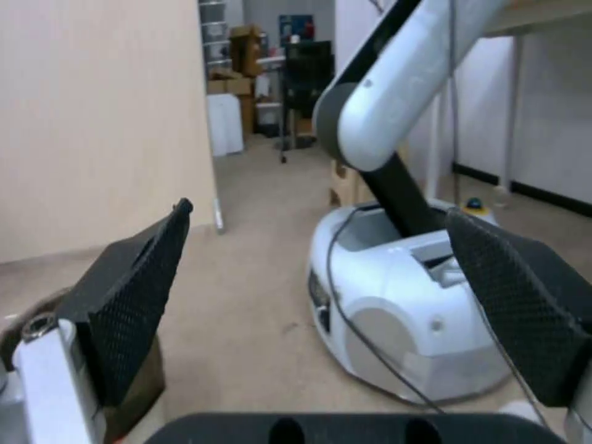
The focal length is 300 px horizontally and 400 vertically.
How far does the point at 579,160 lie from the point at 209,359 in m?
1.730

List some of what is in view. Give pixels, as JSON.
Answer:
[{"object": "bin", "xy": [139, 383]}]

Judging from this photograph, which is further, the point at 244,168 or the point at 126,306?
the point at 244,168

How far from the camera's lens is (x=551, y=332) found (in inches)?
2.83

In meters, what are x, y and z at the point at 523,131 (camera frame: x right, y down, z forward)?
(1.217, -0.374, 1.591)

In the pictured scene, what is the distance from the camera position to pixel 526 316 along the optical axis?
79mm

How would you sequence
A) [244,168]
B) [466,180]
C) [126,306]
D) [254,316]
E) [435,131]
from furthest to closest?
1. [244,168]
2. [466,180]
3. [435,131]
4. [254,316]
5. [126,306]

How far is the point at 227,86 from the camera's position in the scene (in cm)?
367.8

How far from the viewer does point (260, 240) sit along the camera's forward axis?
1.433 m

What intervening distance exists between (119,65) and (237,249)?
0.812m

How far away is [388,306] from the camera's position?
2.004ft

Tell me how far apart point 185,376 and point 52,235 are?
1.080 metres

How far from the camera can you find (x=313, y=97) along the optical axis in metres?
2.759

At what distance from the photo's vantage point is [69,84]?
1.293 meters

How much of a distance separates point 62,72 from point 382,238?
1.412 meters

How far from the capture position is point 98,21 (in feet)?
4.181

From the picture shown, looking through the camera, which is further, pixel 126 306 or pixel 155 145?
pixel 155 145

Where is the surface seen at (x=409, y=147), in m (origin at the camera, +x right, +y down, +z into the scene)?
(0.714, -0.363, 1.900)
